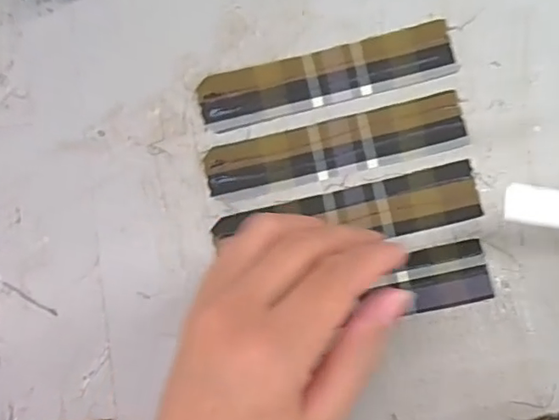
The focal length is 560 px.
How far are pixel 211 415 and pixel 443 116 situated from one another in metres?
0.200

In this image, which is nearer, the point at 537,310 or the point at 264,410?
the point at 264,410

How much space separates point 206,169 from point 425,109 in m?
0.124

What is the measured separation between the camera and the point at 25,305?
31.4 centimetres

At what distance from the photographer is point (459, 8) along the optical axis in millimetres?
311

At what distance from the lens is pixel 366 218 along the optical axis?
11.79 inches

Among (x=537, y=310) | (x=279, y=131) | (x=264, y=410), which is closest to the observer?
(x=264, y=410)

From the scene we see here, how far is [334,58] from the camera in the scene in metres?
0.316

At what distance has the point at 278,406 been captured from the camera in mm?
186

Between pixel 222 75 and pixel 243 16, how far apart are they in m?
0.038

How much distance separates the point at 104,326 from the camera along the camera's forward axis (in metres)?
0.306

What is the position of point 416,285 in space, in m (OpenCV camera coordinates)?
(0.071, 0.040, 0.289)

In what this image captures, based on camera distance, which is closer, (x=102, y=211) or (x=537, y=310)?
(x=537, y=310)

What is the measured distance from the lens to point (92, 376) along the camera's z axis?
0.304m

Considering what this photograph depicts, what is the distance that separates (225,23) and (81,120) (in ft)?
0.325

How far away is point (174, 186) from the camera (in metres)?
0.316

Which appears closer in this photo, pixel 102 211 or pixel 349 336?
pixel 349 336

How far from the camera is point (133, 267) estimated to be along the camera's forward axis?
310mm

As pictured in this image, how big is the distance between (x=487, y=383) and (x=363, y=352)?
0.106 m

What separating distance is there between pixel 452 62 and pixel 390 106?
41 millimetres

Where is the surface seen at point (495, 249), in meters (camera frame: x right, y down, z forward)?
(0.113, 0.021, 0.289)

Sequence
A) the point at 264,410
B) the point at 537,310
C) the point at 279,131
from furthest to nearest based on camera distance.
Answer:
1. the point at 279,131
2. the point at 537,310
3. the point at 264,410

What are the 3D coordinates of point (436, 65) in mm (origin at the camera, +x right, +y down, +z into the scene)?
(86, -78, 309)
